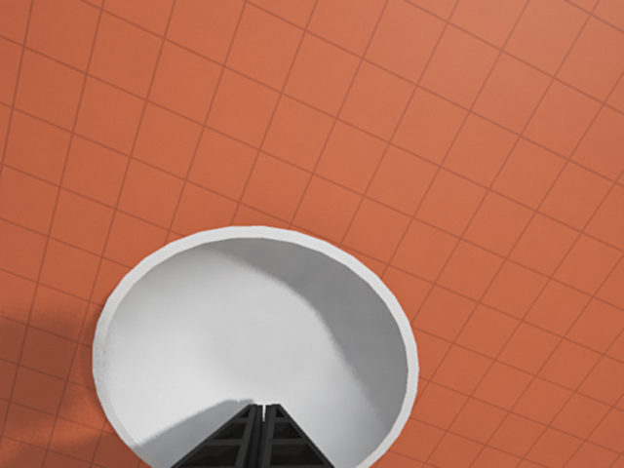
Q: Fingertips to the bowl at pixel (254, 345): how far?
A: The gap is 23 mm.
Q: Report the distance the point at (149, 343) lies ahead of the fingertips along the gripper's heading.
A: Close to 7 mm.
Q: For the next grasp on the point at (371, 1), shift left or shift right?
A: I'd say right.
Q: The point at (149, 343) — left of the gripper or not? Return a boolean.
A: True
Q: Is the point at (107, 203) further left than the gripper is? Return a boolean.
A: True
